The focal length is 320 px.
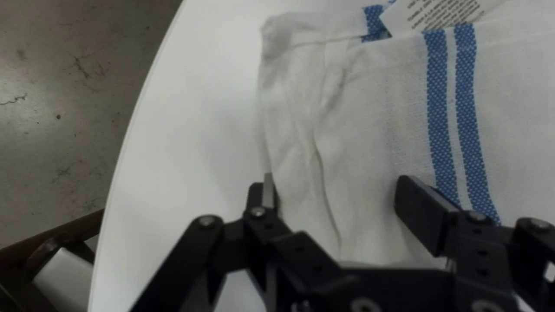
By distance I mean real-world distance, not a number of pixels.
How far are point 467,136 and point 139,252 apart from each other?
0.178 meters

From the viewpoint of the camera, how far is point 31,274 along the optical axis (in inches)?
17.66

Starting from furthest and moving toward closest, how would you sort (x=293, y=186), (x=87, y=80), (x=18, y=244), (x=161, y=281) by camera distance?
(x=87, y=80)
(x=18, y=244)
(x=293, y=186)
(x=161, y=281)

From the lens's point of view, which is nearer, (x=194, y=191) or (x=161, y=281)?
(x=161, y=281)

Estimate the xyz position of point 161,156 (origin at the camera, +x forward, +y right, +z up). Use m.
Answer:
(0.172, -0.063, 0.000)

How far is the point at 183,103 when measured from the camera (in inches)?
6.77

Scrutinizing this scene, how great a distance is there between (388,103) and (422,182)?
4.2cm

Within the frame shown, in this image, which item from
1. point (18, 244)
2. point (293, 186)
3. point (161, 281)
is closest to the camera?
point (161, 281)

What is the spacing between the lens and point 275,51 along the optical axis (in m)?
0.157

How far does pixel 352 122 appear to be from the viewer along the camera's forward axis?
15.7cm

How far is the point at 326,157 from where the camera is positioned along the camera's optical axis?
155 millimetres

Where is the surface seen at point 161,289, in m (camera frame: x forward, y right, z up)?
(0.084, -0.031, -0.035)

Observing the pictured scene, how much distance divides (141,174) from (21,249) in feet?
1.413

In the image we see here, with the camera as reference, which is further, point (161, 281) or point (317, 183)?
point (317, 183)

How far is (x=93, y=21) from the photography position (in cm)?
93.9

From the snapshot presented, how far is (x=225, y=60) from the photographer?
0.172 metres

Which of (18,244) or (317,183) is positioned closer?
(317,183)

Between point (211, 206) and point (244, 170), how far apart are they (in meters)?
0.027

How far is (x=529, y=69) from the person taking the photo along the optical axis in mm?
155

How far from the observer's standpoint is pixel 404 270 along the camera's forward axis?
0.316ft

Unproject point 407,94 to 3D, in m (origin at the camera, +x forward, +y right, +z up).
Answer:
(0.156, 0.064, 0.030)

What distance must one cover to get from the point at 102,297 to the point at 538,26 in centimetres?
26.2

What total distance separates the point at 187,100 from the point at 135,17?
93.1cm
